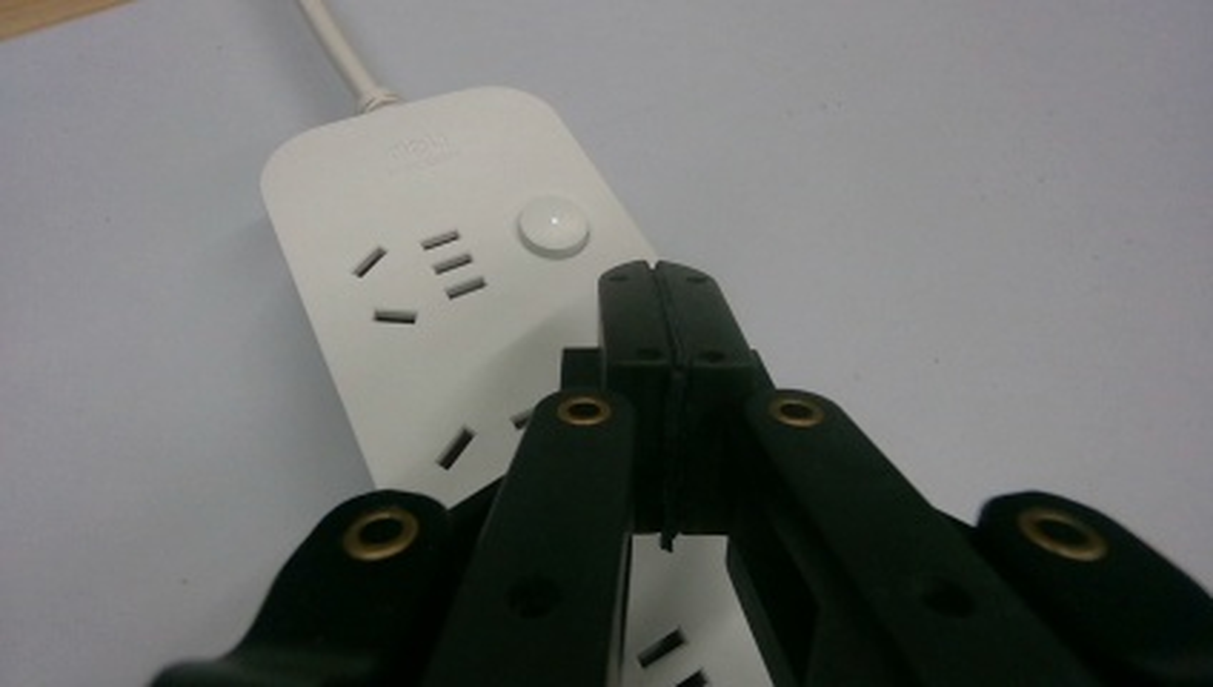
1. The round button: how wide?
Looks like 1.4 cm.
